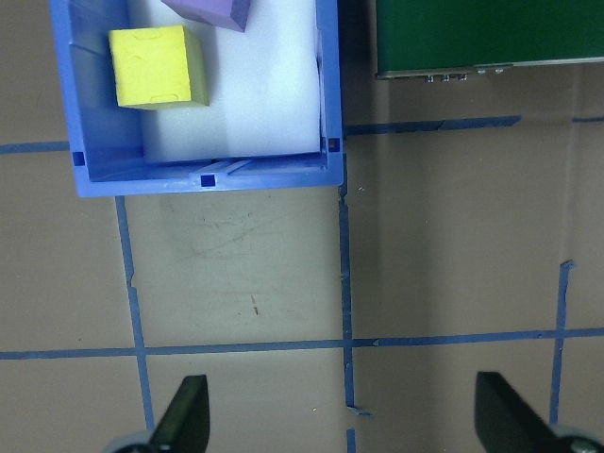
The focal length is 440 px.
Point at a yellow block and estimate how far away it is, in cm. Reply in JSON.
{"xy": [158, 66], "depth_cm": 36.4}
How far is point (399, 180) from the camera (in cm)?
45.7
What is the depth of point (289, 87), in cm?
41.4
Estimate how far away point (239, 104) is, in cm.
41.8
